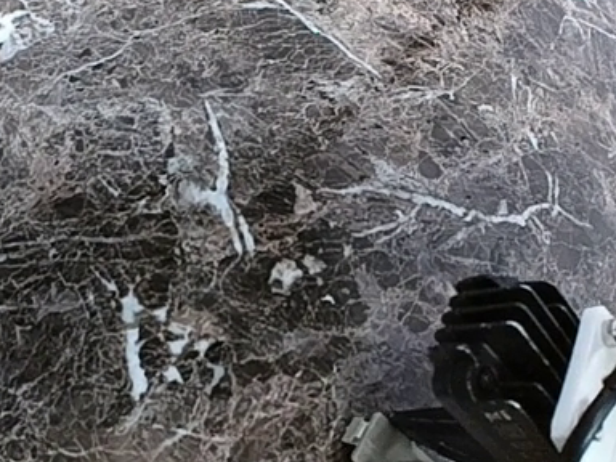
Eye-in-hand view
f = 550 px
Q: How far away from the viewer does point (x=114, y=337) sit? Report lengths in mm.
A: The depth is 187 millimetres.
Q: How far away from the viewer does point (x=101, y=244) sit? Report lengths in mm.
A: The depth is 194 millimetres.
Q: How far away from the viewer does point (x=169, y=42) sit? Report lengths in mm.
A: The depth is 236 millimetres.
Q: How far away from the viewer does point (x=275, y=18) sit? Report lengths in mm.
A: The depth is 272 millimetres.
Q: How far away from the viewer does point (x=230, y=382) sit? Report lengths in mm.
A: The depth is 203 millimetres.
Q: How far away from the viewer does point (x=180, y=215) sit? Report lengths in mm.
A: The depth is 214 millimetres.
